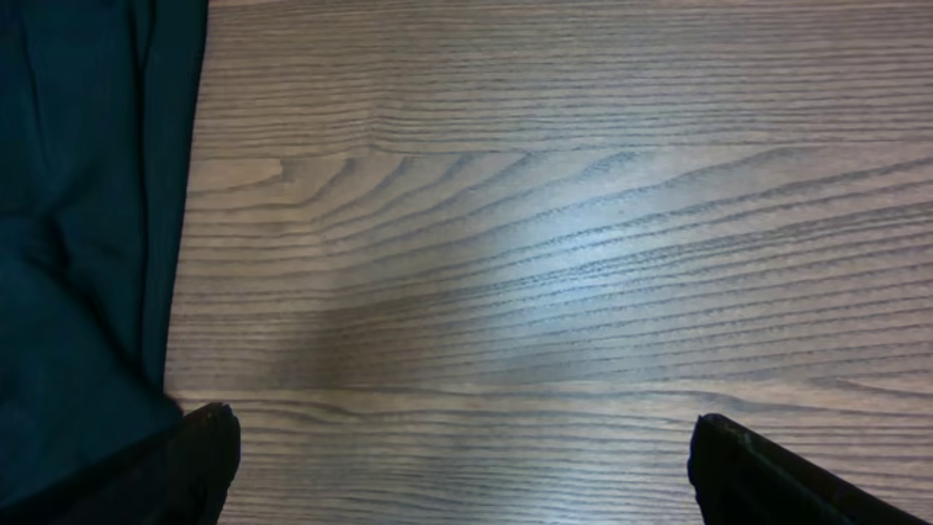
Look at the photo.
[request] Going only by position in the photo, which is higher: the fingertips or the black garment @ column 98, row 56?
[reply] the black garment @ column 98, row 56
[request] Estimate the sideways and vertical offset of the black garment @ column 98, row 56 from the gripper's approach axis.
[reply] left: 19.4 cm; up: 6.2 cm
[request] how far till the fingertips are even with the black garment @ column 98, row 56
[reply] around 19.8 cm
